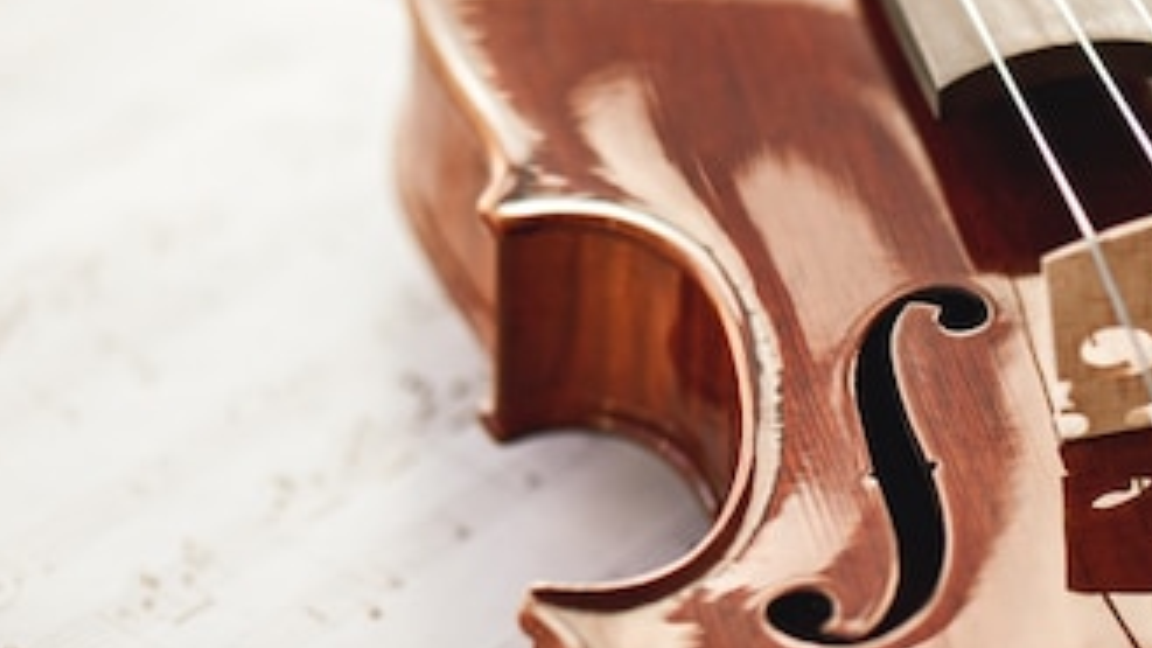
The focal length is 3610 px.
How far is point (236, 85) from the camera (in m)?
0.58
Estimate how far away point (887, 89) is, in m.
0.48
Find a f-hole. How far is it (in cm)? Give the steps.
Location: (891, 478)
Edge pixels: (852, 646), (933, 288)
Apparent span = sqrt((933 - 852)^2 + (646 - 288)^2) = 367 px
True span ≈ 4.2 cm
Depth = focal length * true span / apparent span = 3610 * 4.2 / 367 = 41.3 cm
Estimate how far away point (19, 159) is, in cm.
56.4
